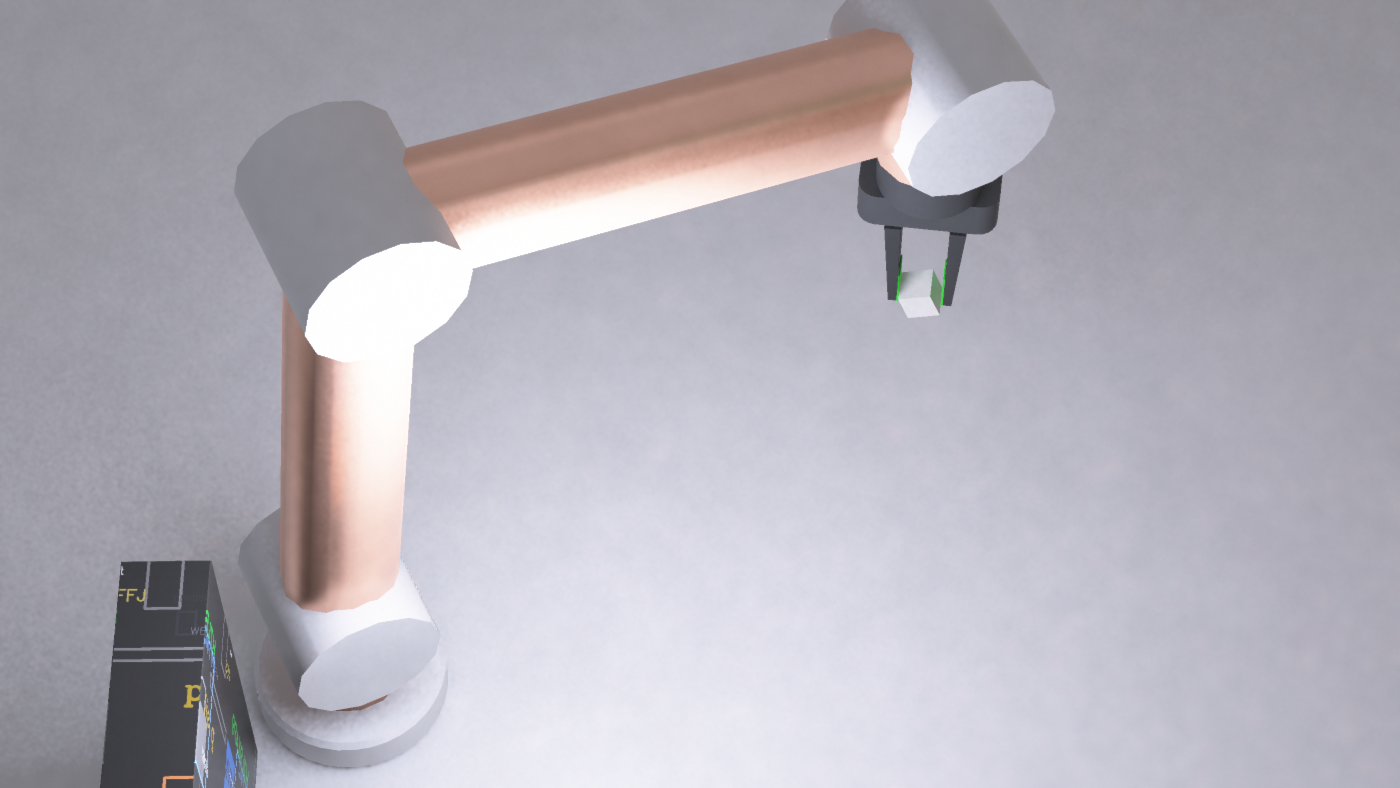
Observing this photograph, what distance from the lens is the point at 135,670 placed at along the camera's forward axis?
2035 millimetres

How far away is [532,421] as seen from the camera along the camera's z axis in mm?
2468

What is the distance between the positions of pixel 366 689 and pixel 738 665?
28.6 cm

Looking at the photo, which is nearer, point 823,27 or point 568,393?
point 568,393

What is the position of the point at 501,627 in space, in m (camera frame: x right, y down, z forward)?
(-0.147, 0.172, 2.370)

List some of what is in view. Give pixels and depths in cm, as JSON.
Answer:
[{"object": "cube", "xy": [920, 293], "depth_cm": 225.2}]

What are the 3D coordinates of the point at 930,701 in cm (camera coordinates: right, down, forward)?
(16.8, 22.4, 233.9)

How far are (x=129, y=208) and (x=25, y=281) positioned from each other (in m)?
0.104

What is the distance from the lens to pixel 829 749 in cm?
231.7

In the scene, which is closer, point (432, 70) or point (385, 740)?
point (385, 740)

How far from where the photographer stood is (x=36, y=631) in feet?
7.760

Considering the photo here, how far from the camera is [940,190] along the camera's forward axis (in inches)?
80.88

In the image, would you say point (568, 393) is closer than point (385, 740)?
No

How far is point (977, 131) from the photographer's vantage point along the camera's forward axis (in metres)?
2.018

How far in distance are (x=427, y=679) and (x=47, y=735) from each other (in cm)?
27.9

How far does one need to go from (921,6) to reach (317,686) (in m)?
0.626

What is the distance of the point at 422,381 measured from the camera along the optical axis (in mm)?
2487

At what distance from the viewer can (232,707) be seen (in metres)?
2.176
